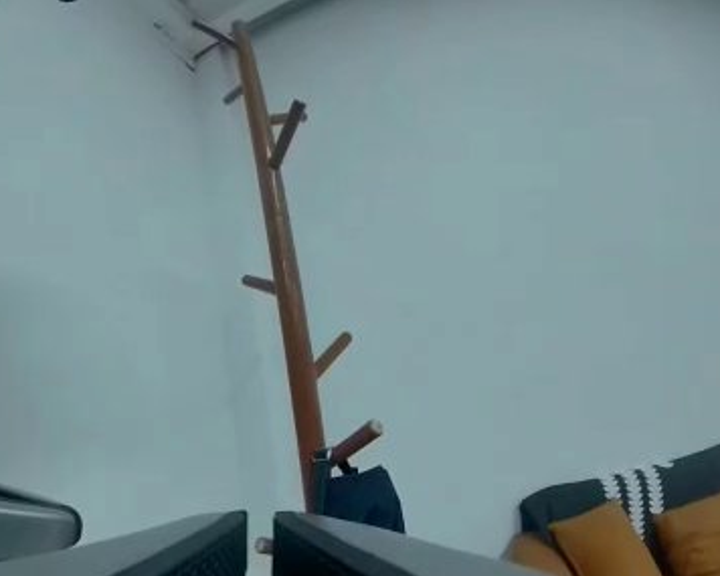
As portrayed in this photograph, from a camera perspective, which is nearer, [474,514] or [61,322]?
[61,322]

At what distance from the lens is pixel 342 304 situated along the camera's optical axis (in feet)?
2.825

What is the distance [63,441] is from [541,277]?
1087mm

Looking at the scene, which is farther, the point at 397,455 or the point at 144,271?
the point at 397,455

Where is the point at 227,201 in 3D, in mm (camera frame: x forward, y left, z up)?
(954, 419, 303)

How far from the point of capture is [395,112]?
3.107 feet

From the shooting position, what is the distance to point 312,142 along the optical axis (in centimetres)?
99.0

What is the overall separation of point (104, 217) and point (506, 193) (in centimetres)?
98.2

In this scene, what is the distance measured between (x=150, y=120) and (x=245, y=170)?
0.342 metres

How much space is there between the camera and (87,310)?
1.432 feet

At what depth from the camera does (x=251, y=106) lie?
391 mm

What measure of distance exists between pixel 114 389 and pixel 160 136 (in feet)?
2.499

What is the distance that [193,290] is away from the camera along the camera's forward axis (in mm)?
760

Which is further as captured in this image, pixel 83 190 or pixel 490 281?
pixel 490 281

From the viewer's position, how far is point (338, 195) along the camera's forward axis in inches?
36.67

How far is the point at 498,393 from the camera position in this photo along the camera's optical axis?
739 millimetres

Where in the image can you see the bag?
(367, 494)

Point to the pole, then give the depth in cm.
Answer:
[276,261], 35.2 cm

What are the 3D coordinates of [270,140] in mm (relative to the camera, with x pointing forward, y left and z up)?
(387, 108, 199)
